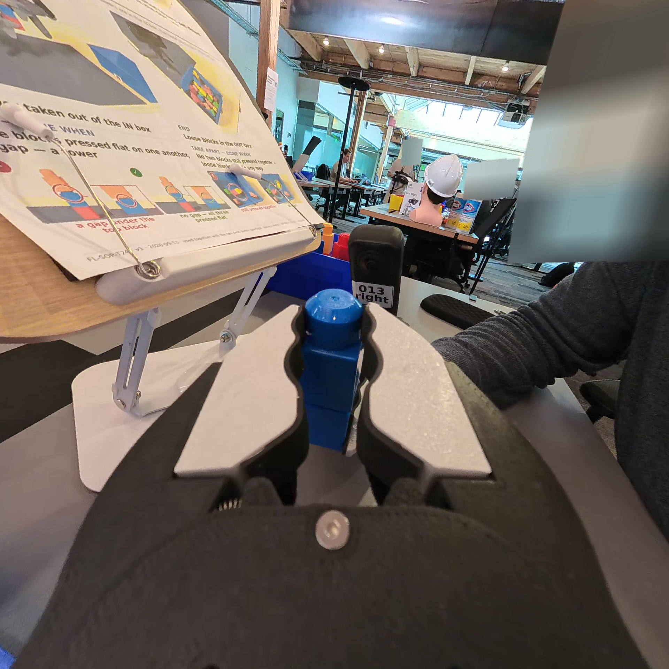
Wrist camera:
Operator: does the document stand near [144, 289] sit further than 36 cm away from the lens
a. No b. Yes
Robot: a
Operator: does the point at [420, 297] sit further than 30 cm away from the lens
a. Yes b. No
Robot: a
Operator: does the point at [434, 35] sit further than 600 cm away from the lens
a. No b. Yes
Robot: a
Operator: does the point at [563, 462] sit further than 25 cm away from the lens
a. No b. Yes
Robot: b
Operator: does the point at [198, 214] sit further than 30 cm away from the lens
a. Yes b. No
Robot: b
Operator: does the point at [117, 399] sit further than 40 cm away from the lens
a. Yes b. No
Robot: b
